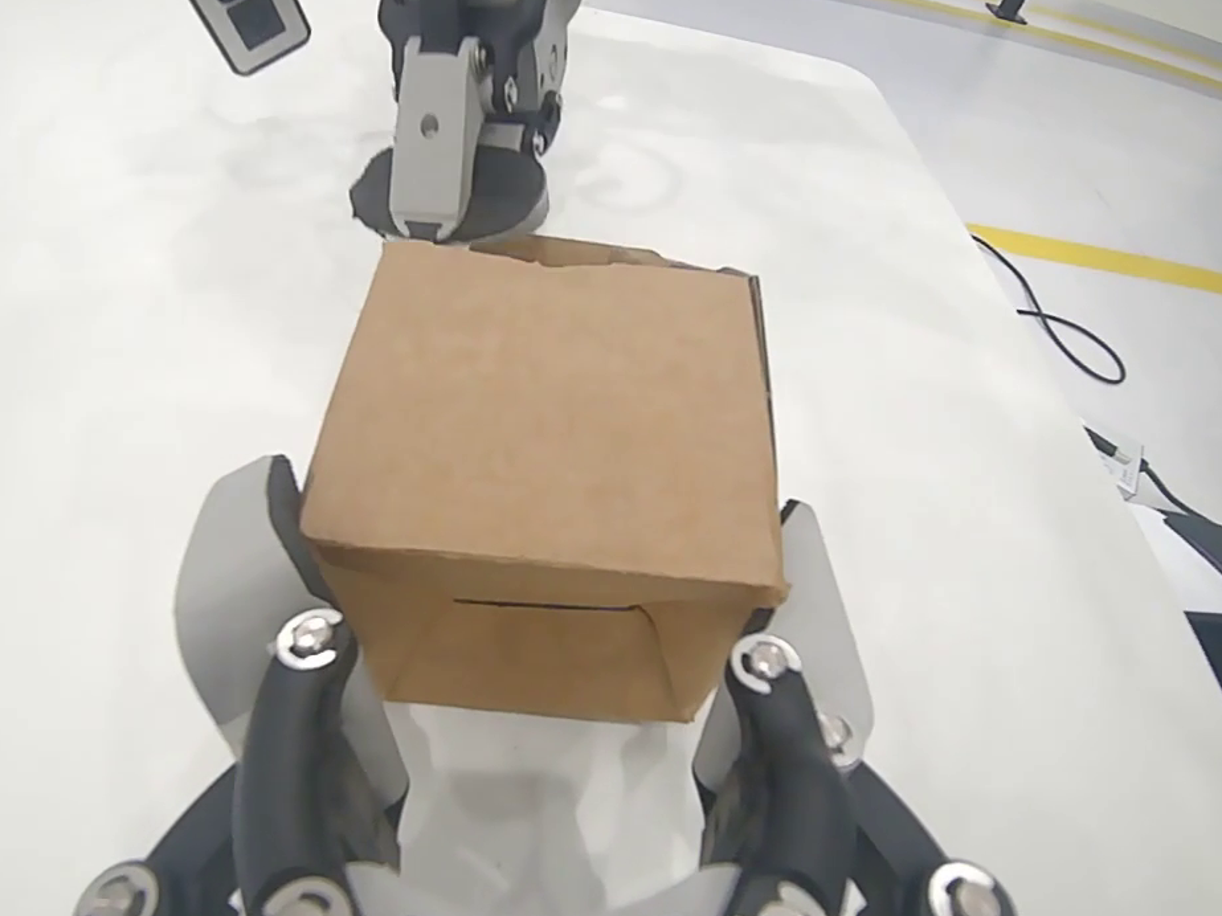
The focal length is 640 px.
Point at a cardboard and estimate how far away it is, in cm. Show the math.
Location: (539, 512)
Edges: (315, 455), (776, 497)
Size in the image = sqrt((776 - 315)^2 + (497 - 455)^2) = 463 px
Actual size: about 7.9 cm
Depth = focal length * actual size / size in the image = 640 * 7.9 / 463 = 10.9 cm
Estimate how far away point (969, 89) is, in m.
1.95
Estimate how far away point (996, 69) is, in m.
2.08
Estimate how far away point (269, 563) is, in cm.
8.9
